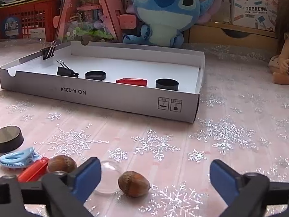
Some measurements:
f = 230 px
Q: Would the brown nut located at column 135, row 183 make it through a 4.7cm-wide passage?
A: Yes.
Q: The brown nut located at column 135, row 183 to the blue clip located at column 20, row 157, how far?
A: 10.1cm.
